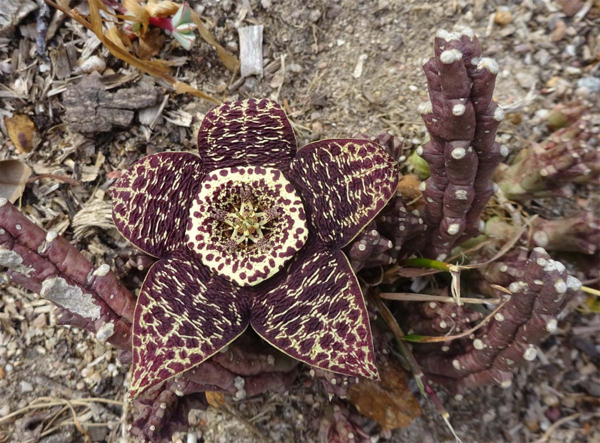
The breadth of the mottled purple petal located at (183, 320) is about 2 cm.
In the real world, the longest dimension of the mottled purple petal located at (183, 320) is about 3 cm.
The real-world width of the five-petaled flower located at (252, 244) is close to 6 cm.
